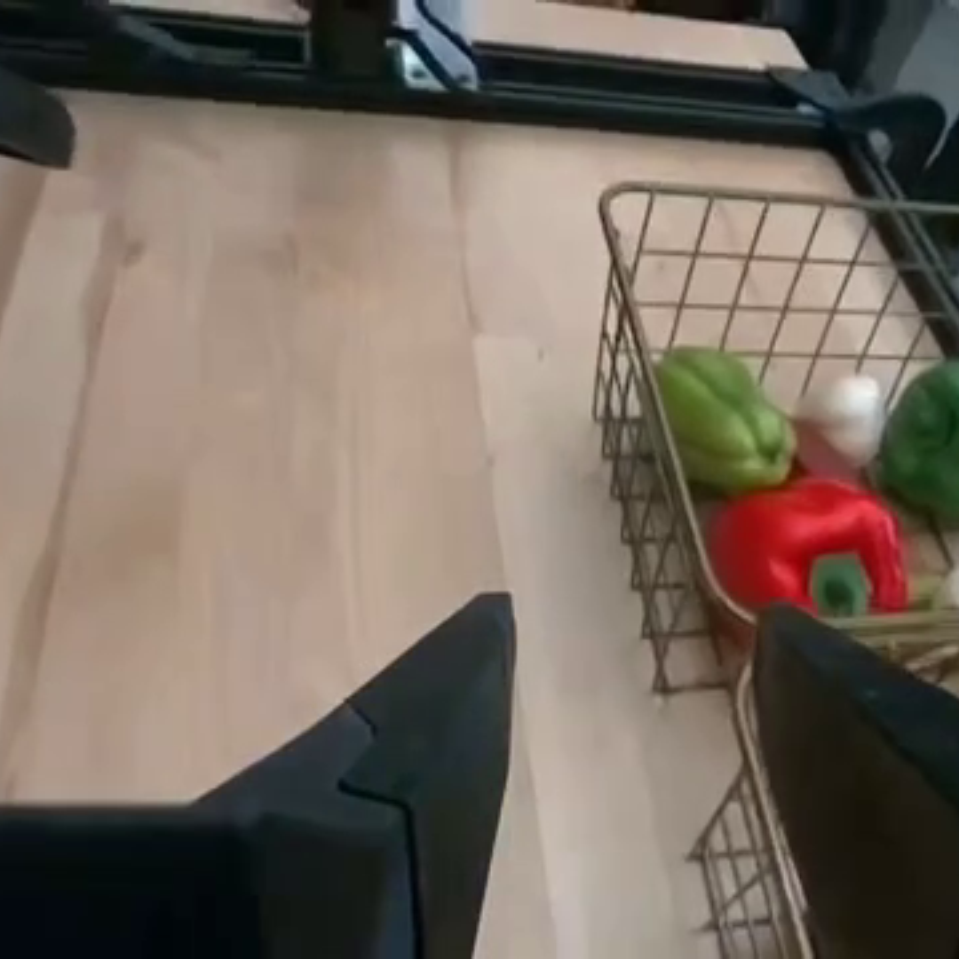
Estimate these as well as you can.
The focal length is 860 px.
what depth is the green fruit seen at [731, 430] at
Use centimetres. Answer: Around 37.0cm.
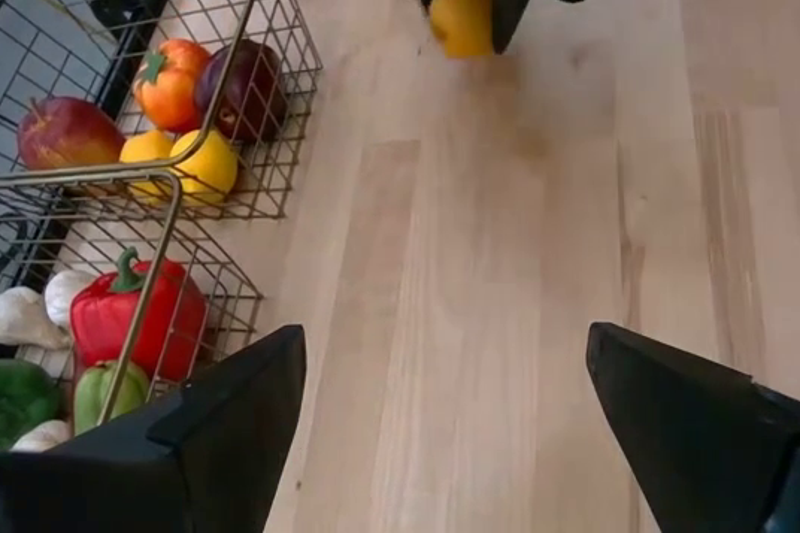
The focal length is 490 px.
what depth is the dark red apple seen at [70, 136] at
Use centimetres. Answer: Around 39.6cm.
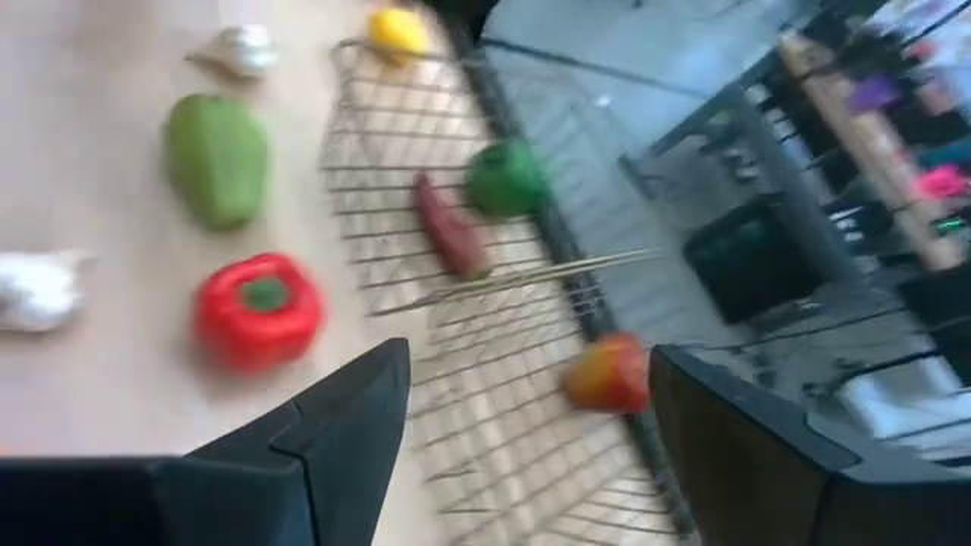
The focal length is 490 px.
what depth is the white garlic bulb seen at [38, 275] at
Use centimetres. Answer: Around 27.4cm.
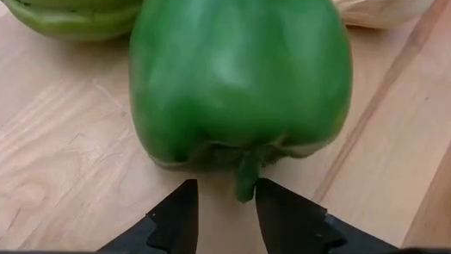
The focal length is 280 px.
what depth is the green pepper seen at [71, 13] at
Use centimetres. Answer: Around 11.2cm.
